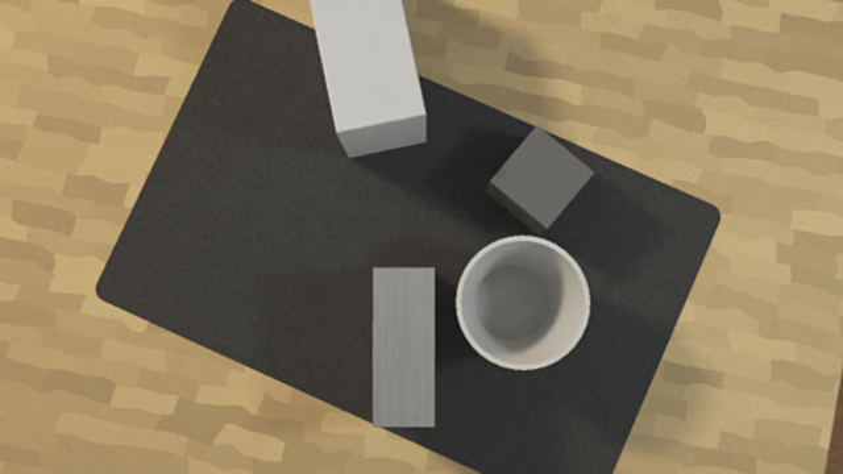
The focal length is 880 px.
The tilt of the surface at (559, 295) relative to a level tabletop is 80°.
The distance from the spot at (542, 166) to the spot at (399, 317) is 14.0 centimetres.
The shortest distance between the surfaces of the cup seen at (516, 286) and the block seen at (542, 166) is 1.4 centimetres.
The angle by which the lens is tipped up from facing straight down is 4°.
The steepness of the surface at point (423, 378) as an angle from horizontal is 0°.
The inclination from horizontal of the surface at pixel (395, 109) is 0°.
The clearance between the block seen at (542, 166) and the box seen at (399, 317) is 6.9 centimetres.
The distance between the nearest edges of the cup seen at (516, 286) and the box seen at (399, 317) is 1.4 centimetres.
